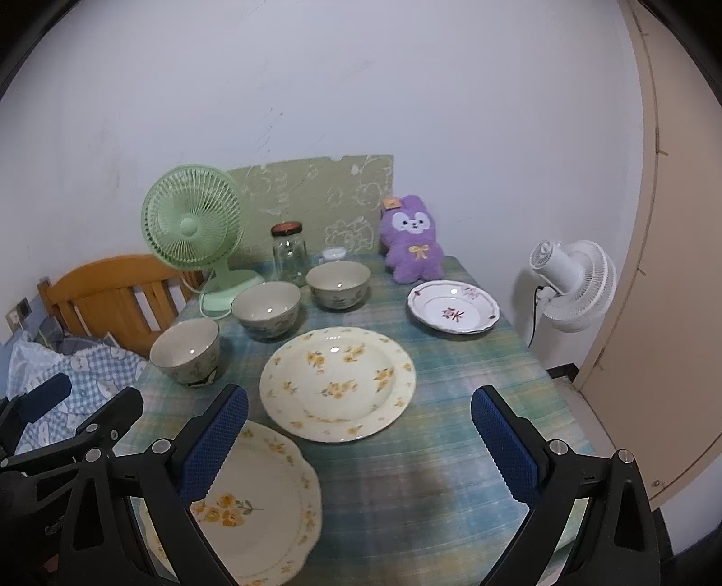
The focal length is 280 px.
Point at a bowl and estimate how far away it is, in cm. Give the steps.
Pixel: (327, 277)
Endpoints: (308, 285), (368, 285)
Apparent span = 368 − 308 = 60 px
True span ≈ 11.5 cm
Distance from the camera = focal length × true span / apparent span = 280 × 11.5 / 60 = 53.7 cm
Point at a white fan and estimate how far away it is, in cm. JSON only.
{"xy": [580, 273], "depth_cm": 58.7}
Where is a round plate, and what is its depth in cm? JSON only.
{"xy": [332, 383], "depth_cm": 37.6}
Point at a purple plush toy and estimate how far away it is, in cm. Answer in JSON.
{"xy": [414, 257], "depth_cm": 59.1}
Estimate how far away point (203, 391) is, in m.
0.37
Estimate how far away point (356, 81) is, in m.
0.48
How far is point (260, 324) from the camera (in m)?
0.41
